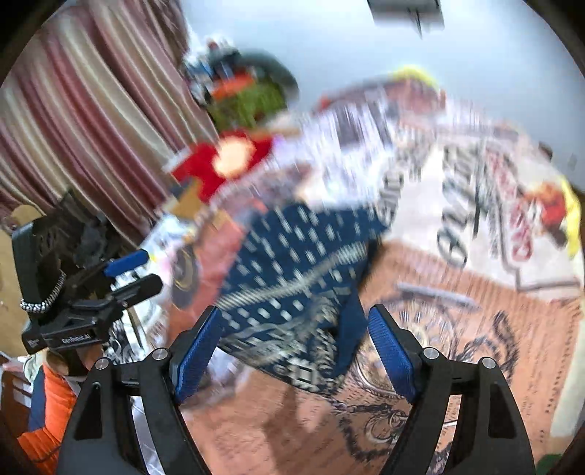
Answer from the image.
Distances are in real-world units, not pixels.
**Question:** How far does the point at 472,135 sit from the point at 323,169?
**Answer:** 33.2 centimetres.

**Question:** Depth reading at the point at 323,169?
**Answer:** 41.7 centimetres.

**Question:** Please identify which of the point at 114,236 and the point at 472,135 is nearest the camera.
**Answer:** The point at 472,135.

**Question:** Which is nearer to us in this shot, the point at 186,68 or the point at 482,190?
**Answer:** The point at 482,190.

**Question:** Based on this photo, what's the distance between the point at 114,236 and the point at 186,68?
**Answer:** 133.7 centimetres.

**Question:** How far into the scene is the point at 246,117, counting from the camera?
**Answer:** 136.0 centimetres.

